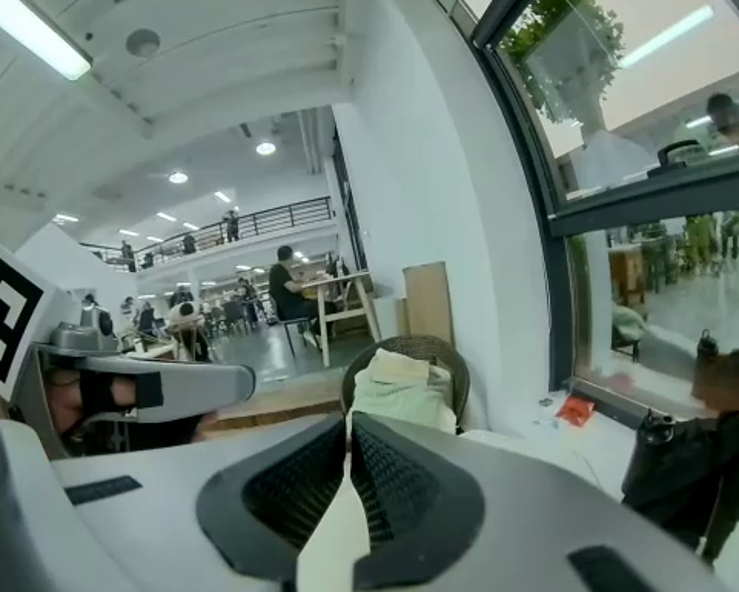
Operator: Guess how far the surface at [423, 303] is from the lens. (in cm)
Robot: Maybe 140.4 cm.
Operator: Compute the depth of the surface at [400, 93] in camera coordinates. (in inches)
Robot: Its depth is about 37.4 in.
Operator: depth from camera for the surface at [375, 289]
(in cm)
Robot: 295.9 cm or so.
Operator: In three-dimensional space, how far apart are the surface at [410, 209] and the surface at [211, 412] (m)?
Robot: 1.350 m
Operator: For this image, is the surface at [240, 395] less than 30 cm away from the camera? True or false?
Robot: True
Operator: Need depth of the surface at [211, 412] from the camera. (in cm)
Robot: It's about 11.4 cm away.
